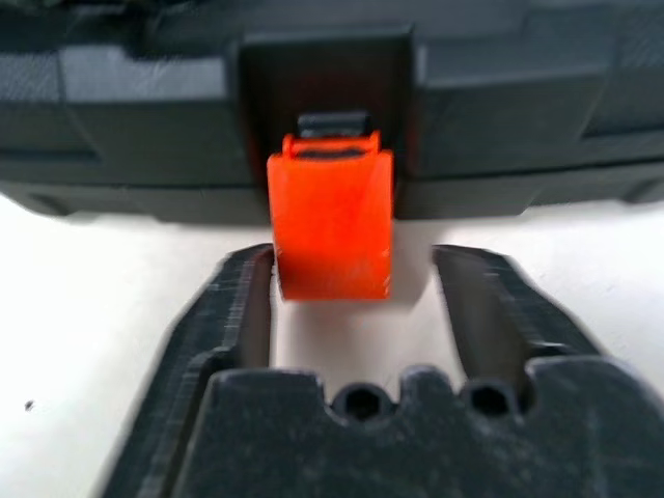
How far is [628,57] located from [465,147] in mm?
31

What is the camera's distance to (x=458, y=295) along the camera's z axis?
9.5cm

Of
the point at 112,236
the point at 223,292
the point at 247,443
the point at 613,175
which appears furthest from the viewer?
the point at 112,236

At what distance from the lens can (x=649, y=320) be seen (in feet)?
0.38

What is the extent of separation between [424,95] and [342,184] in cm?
2.4

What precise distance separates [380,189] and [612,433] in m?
0.06

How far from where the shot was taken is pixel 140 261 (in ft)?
0.42

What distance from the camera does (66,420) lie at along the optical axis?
0.12 m

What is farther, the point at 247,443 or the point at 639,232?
the point at 639,232

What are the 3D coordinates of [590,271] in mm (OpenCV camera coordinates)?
(78, 7, 120)

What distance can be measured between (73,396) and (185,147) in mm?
82

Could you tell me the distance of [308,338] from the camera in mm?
121

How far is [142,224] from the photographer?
0.430ft

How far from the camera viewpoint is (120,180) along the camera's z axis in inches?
3.97

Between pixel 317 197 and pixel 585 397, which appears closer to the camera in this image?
pixel 585 397

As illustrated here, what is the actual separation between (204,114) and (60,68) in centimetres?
2.8

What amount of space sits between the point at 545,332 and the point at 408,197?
54 mm

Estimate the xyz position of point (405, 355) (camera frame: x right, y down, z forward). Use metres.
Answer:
(0.023, 0.031, 0.118)

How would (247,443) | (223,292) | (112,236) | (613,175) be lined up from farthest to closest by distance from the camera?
(112,236), (613,175), (223,292), (247,443)

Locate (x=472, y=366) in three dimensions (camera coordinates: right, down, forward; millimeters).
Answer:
(31, 25, 86)

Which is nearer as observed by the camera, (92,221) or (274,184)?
(274,184)

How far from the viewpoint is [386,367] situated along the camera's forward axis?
118 millimetres

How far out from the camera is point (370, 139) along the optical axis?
0.09 meters
